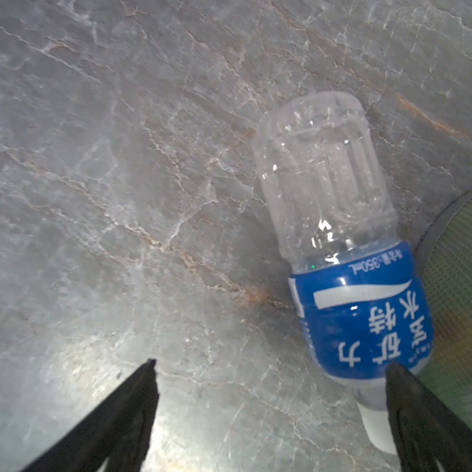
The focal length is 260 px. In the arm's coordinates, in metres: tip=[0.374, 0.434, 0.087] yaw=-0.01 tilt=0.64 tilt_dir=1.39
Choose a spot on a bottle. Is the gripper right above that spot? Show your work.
Bottle: at (357, 290)
Spot straight below the gripper: (263, 337)
Offset right in the picture ≈ 0.034 m
Offset up in the picture ≈ 0.029 m
Picture right, in the arm's axes = (cos(yaw), sin(yaw)) = (cos(-0.01), sin(-0.01)) = (1.000, -0.010)
Picture up, in the arm's axes = (-sin(yaw), cos(yaw)) = (0.010, 1.000)
Move = offset right × picture right + offset up × picture up = 0.034 × (1.000, -0.010) + 0.029 × (0.010, 1.000) = (0.034, 0.029) m
Goal = tip + move = (0.374, 0.434) + (0.034, 0.029) = (0.408, 0.463) m
Distance to move = √(0.034² + 0.029²) = 0.045 m
Lined up (within 0.02 m)? 0.045 ≥ 0.02, so no
